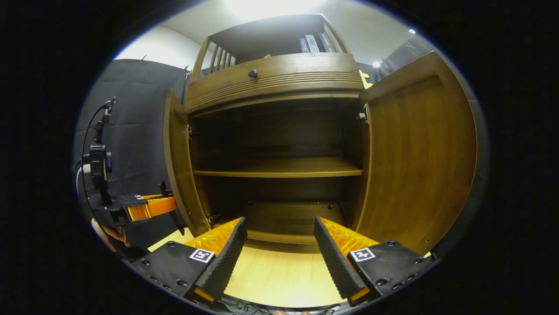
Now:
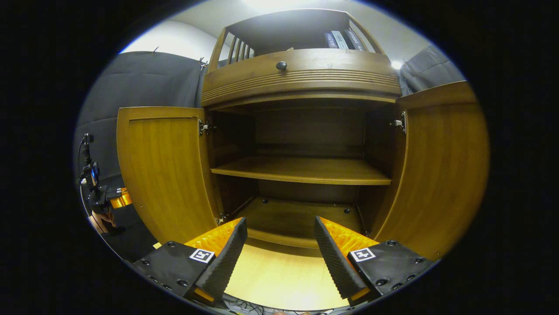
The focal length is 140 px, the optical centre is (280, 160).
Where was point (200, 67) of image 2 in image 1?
[185, 76]
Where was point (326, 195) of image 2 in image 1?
[309, 193]
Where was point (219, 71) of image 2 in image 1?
[201, 81]
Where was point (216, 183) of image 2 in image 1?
[201, 184]
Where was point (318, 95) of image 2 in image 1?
[286, 98]
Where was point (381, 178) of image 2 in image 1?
[353, 169]
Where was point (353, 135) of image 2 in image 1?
[330, 134]
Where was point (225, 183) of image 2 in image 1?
[209, 185]
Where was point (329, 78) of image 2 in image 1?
[296, 81]
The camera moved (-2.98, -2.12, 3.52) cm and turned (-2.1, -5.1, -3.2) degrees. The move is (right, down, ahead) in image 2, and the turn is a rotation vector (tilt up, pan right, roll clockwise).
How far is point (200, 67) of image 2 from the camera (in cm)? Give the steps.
In image 1: (185, 76)
Lens distortion: too large to triangulate
Estimated depth ≈ 82.7 cm
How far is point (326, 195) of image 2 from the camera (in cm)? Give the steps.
In image 1: (309, 193)
Lens distortion: too large to triangulate
Estimated depth ≈ 70.1 cm
